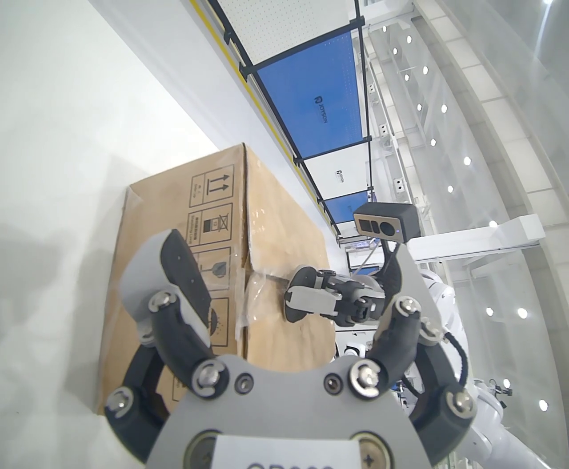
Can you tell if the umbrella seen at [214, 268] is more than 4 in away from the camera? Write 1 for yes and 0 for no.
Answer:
1
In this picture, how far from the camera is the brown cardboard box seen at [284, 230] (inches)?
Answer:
9.9 in
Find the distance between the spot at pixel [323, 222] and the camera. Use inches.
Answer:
180.0 in
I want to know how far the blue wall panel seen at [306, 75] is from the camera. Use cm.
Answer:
208.7 cm
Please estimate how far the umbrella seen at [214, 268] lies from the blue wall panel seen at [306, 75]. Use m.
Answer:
2.531 m
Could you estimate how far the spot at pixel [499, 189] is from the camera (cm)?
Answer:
528.3 cm
